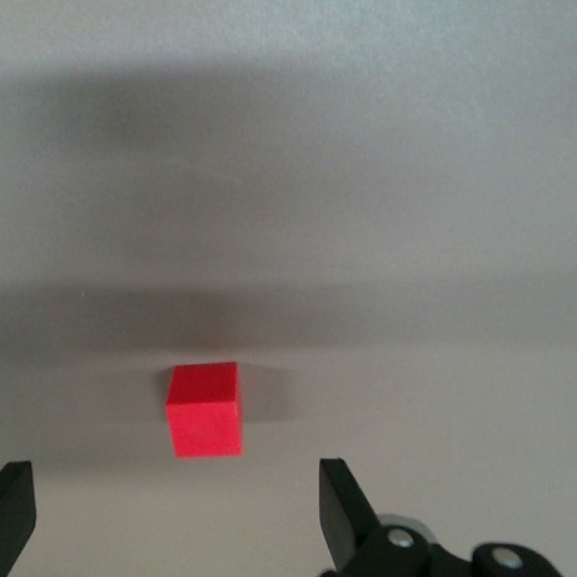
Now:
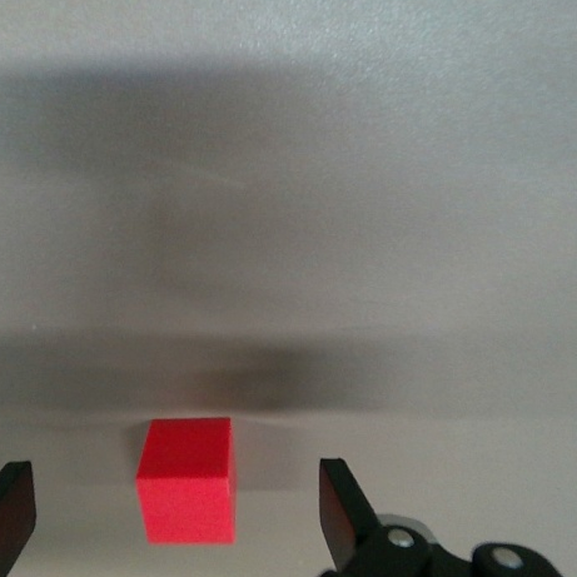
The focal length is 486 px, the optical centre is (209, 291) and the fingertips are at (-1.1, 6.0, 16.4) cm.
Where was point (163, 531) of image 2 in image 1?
[187, 448]
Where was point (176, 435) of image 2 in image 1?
[195, 376]
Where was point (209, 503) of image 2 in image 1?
[223, 428]
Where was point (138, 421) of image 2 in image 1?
[164, 367]
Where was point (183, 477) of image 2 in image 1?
[202, 405]
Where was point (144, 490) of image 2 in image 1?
[171, 418]
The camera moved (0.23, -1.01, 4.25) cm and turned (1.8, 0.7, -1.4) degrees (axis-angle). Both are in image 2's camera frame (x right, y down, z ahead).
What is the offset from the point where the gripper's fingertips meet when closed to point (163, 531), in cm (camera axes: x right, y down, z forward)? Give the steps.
Match in image 1: (187, 448)
Lens distortion: small
Corrected for the turn = (187, 448) rotated by (-1.8, -0.7, 1.4) degrees = (177, 464)
Parallax in y = 464 − 531 = -67 px
Pixels from centre = 464 − 291 = 173 px
Depth = (focal length × move down − pixels from centre × move ahead) ÷ parallax = (486 × (-1.01) − 173 × 4.25) ÷ (-67) = (-490.86 − 735.25) ÷ (-67) = -1226.11 ÷ (-67) = 18.3 cm
Right of the camera = (x − centre x) × depth ÷ focal length = (163 − 209) × 18.3 ÷ 486 = -1.7 cm
Down from the camera = (y − centre y) × depth ÷ focal length = (531 − 291) × 18.3 ÷ 486 = 9.0 cm
Offset = (right, down, depth) − fingertips = (-1.7, 9.0, 18.3) − (-1.1, 6.0, 16.4) = (-0.6, 3.0, 1.9) cm
Between the fingers? no
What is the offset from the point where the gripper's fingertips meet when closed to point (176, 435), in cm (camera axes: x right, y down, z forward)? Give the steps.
Match in image 1: (195, 376)
Lens distortion: small
Corrected for the turn = (195, 376) rotated by (-1.8, -0.7, 1.4) degrees = (187, 391)
Parallax in y = 391 − 435 = -44 px
Pixels from centre = 391 − 291 = 100 px
Depth = (focal length × move down − pixels from centre × move ahead) ÷ parallax = (486 × (-1.01) − 100 × 4.25) ÷ (-44) = (-490.86 − 425) ÷ (-44) = -915.86 ÷ (-44) = 20.8 cm
Right of the camera = (x − centre x) × depth ÷ focal length = (176 − 209) × 20.8 ÷ 486 = -1.4 cm
Down from the camera = (y − centre y) × depth ÷ focal length = (435 − 291) × 20.8 ÷ 486 = 6.2 cm
Offset = (right, down, depth) − fingertips = (-1.4, 6.2, 20.8) − (-1.1, 6.0, 16.4) = (-0.3, 0.2, 4.4) cm
Between the fingers? no
